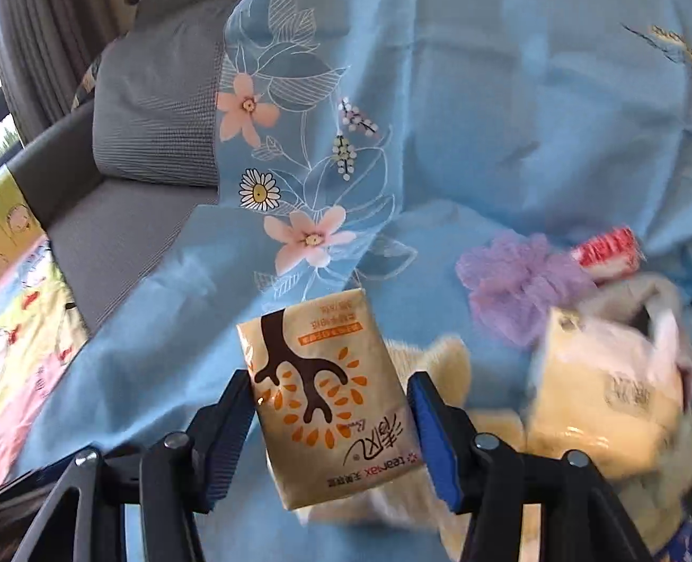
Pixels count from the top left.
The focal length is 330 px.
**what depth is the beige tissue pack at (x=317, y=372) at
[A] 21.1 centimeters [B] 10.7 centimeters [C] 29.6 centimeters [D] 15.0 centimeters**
[B] 10.7 centimeters

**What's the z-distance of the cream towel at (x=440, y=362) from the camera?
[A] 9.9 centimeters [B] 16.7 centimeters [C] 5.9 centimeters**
[B] 16.7 centimeters

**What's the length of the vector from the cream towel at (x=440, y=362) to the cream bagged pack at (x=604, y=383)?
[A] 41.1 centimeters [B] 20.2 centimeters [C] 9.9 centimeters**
[C] 9.9 centimeters

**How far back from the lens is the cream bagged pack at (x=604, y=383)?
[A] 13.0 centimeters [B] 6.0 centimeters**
[A] 13.0 centimeters

